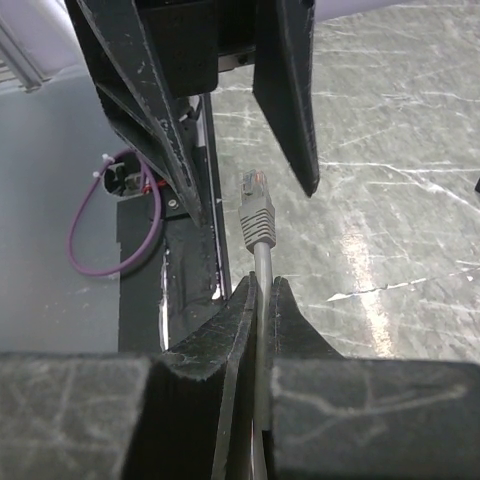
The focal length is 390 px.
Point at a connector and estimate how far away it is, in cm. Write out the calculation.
Location: (257, 209)
Opposite edges: (239, 214), (273, 207)
Span in the image = √((273 - 239)² + (214 - 207)²) = 35 px
Actual span ≈ 1.4 cm
Depth = focal length × actual span / span in the image = 390 × 1.4 / 35 = 15.6 cm
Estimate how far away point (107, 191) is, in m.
0.54
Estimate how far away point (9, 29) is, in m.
0.63
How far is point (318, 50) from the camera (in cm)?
64.3
